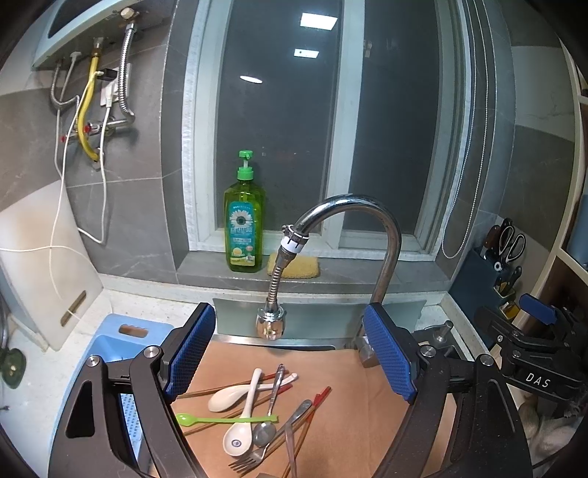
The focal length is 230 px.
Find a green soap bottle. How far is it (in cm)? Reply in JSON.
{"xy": [243, 198], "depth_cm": 46.0}
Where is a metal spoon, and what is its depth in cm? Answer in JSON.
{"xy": [264, 432], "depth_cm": 25.3}
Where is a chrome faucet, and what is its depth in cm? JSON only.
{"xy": [270, 324], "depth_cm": 34.2}
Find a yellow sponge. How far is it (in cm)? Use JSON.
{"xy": [303, 267], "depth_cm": 55.8}
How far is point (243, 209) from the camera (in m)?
0.468
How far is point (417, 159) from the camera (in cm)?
56.2
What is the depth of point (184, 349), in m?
0.078
